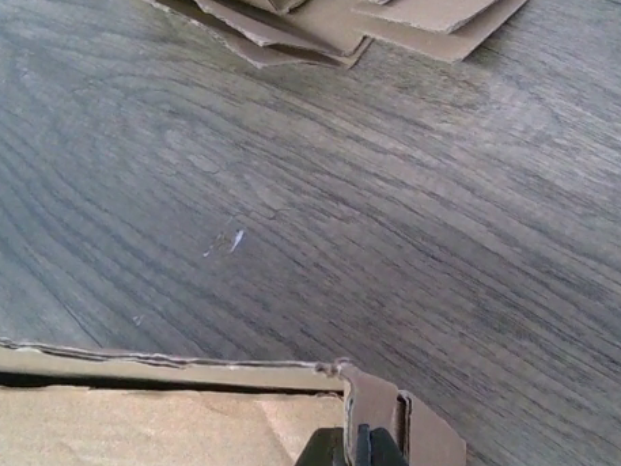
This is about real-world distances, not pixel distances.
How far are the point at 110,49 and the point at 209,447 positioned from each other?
306 millimetres

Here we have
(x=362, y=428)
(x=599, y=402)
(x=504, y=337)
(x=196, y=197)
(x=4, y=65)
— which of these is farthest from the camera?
(x=4, y=65)

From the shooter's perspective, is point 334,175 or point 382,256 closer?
point 382,256

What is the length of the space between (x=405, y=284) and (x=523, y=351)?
0.177 feet

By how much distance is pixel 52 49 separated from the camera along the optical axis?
0.370 meters

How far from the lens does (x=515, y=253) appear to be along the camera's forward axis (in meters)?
0.209

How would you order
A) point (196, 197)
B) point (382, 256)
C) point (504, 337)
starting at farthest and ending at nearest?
point (196, 197) → point (382, 256) → point (504, 337)

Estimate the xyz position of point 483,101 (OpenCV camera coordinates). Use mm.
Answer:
(78, -59, 239)

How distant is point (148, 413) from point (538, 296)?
150mm

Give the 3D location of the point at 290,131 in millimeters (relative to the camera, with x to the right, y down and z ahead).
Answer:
(-10, -51, 273)

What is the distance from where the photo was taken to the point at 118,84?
33.3 cm

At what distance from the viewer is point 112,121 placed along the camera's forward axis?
1.063 ft

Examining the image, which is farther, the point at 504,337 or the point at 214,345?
the point at 214,345

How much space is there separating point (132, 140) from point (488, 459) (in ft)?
0.815

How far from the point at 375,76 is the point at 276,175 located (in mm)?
69

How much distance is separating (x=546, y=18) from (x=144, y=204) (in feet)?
0.720

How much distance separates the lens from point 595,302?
191 mm

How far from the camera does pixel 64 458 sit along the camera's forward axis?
124mm

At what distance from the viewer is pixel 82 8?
374mm

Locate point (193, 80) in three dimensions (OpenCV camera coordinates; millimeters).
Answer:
(-66, -86, 311)

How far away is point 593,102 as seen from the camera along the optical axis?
220mm

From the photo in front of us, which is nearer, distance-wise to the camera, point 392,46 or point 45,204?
point 392,46

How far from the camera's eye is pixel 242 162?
276 millimetres
